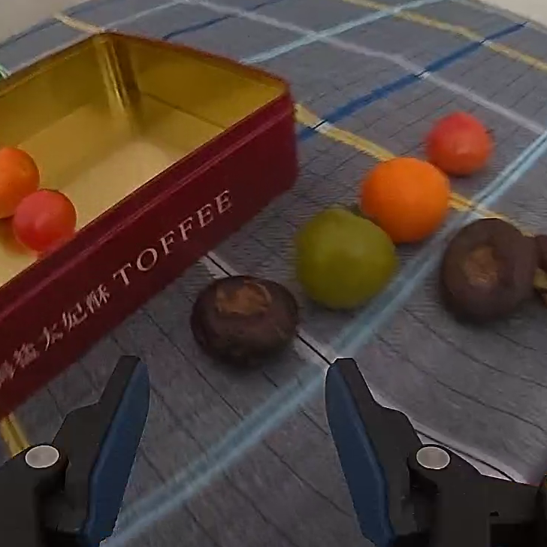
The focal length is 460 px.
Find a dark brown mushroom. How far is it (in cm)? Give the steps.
Location: (243, 320)
Opposite edges: (192, 310), (296, 332)
Size in pixels = sqrt((296 - 192)**2 + (332 - 310)**2) = 106 px
True size ~ 3.6 cm
Depth = focal length * true size / size in pixels = 460 * 3.6 / 106 = 15.6 cm
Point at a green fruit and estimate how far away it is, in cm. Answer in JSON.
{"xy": [344, 258], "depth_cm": 15.6}
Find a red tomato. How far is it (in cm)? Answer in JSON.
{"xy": [43, 219], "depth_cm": 19.4}
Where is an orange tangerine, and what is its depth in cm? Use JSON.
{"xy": [2, 182], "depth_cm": 21.6}
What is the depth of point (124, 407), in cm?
9.3
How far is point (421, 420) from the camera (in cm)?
13.8
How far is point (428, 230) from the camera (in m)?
0.181
